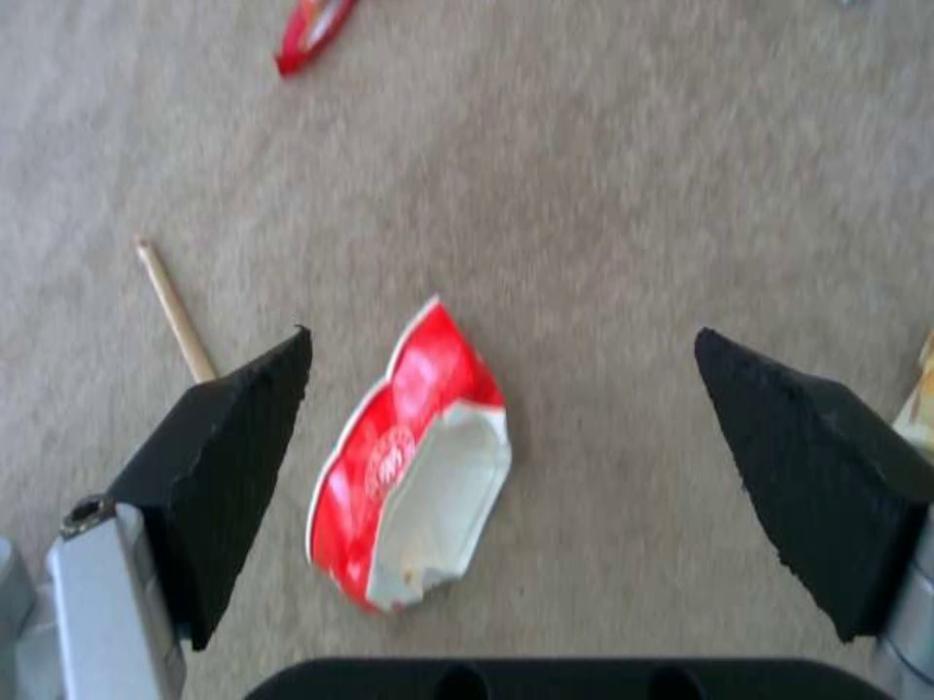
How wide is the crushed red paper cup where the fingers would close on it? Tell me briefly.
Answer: The crushed red paper cup: about 112 mm.
